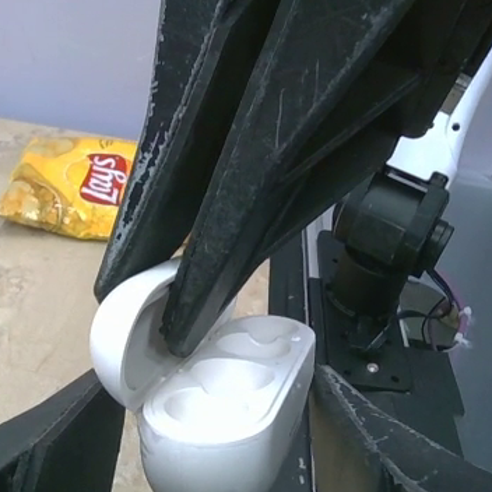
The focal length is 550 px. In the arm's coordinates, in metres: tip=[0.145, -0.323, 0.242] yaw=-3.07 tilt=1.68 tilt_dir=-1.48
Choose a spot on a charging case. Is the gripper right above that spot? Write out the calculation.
Charging case: pixel (215, 429)
Where the gripper would land: (215, 376)
Gap right in the picture: about -0.002 m
Gap up in the picture: about -0.041 m
Picture right, in the arm's axes = (cos(yaw), sin(yaw)) = (cos(-3.07), sin(-3.07)) = (-0.997, -0.072)
Picture up, in the arm's axes = (-sin(yaw), cos(yaw)) = (0.072, -0.997)
Move = gap right * picture right + gap up * picture up = -0.002 * (-0.997, -0.072) + (-0.041) * (0.072, -0.997) = (-0.001, 0.041) m
Goal = tip + move = (0.145, -0.323) + (-0.001, 0.041) = (0.144, -0.282) m
Length of the move = sqrt((-0.001)^2 + 0.041^2) = 0.041 m
Lined up (within 0.02 m)? 0.041 >= 0.02, so no
